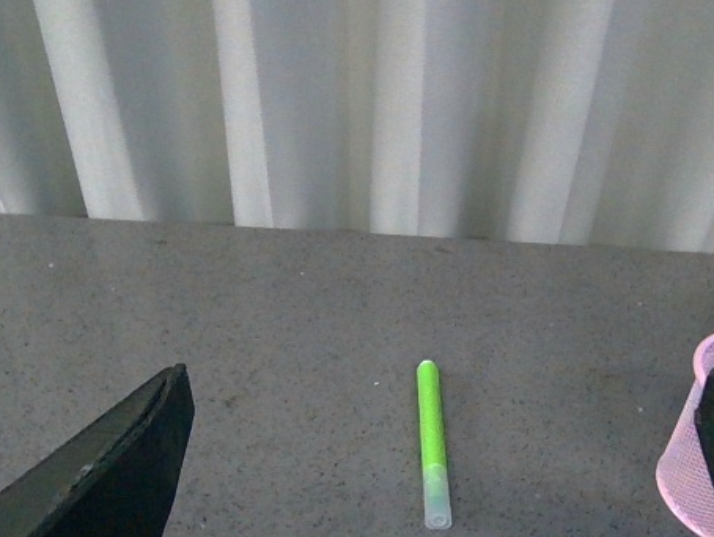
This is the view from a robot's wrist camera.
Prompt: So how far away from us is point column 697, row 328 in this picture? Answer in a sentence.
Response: The camera is separated from point column 697, row 328 by 534 mm.

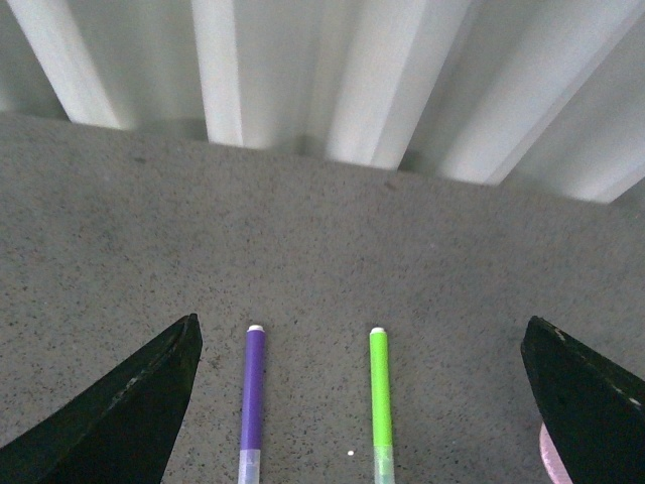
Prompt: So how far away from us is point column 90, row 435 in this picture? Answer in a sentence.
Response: The camera is separated from point column 90, row 435 by 61 mm.

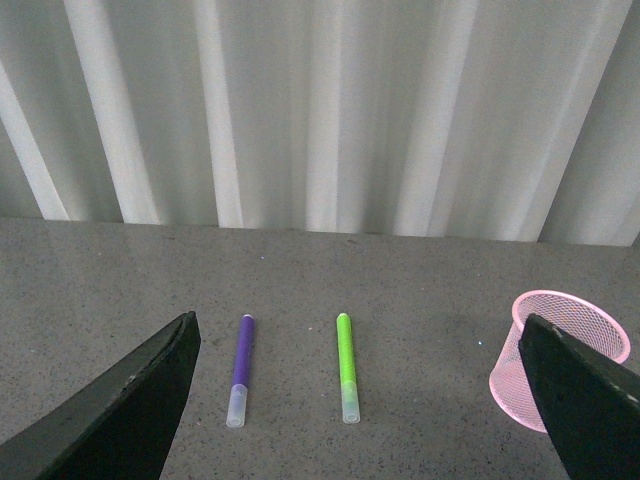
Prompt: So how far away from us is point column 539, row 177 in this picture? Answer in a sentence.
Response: The camera is separated from point column 539, row 177 by 591 mm.

